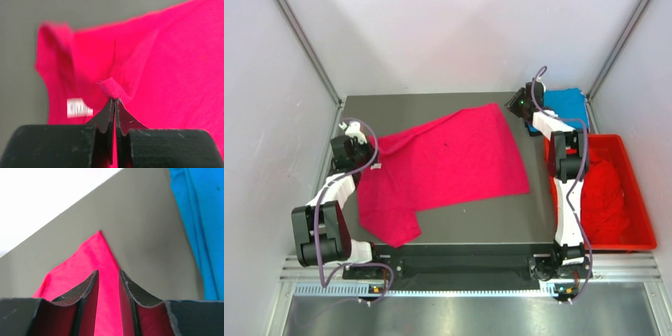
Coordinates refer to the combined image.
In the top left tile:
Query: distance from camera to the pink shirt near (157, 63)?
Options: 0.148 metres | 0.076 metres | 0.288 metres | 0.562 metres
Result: 0.288 metres
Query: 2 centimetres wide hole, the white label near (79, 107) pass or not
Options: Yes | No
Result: No
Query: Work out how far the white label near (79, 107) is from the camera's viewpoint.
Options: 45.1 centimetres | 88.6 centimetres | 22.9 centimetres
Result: 22.9 centimetres
